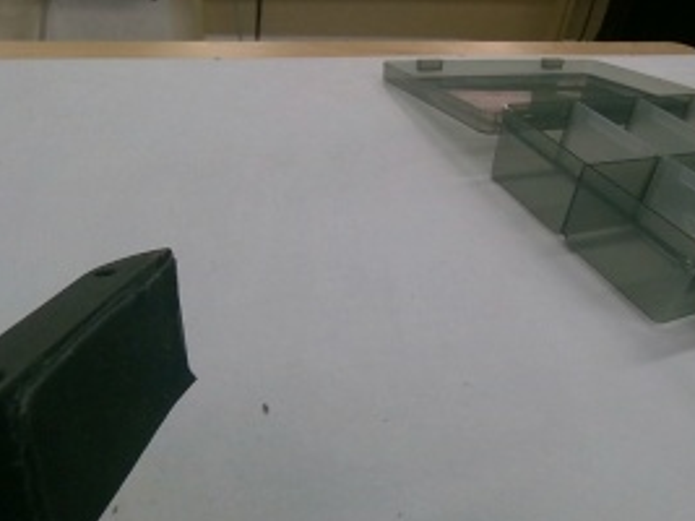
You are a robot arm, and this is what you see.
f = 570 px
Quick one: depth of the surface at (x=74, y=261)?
22.3 centimeters.
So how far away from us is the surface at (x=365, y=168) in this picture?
29.9 centimeters.
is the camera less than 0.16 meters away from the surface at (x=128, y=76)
No.
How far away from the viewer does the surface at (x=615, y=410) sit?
18.3 centimeters.
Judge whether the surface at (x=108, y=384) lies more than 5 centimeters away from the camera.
Yes.
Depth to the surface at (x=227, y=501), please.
15.2 centimeters.
